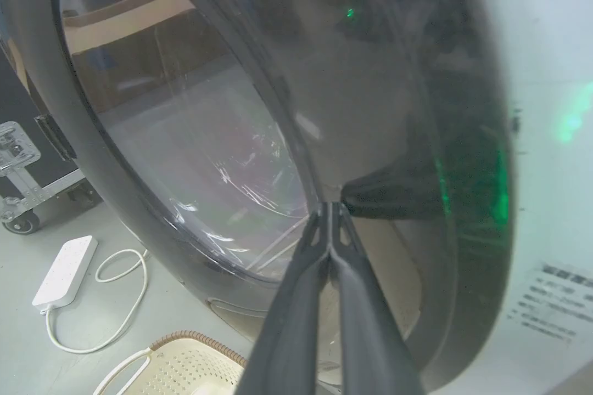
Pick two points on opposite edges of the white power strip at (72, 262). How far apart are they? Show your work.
Physical span ≈ 24.0 cm
Edge pixels: (47, 310), (87, 236)
Span in pixels = √((87 - 47)² + (310 - 236)²) = 84 px
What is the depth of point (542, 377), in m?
0.14
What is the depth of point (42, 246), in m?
0.86
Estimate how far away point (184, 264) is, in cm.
33.5
